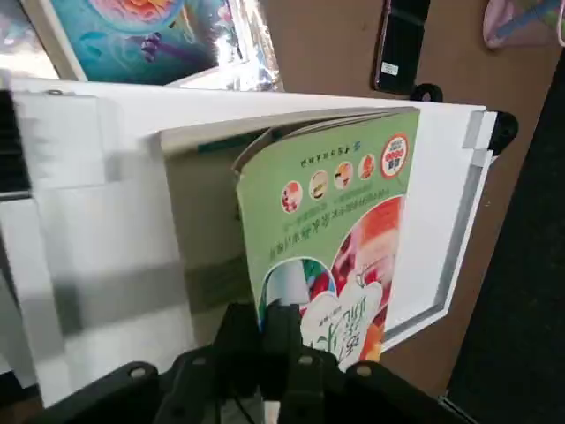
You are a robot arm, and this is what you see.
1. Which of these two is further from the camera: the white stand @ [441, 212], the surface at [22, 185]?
The white stand @ [441, 212].
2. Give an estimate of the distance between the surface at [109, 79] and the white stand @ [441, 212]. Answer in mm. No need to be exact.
About 336 millimetres.
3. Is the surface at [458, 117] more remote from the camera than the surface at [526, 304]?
No.
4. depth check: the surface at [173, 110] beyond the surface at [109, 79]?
No.
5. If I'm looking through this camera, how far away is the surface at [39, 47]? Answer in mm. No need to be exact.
About 214 millimetres.
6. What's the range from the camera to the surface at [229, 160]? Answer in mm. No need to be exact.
About 171 millimetres.
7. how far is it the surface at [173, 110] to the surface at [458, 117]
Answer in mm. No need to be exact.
About 286 millimetres.
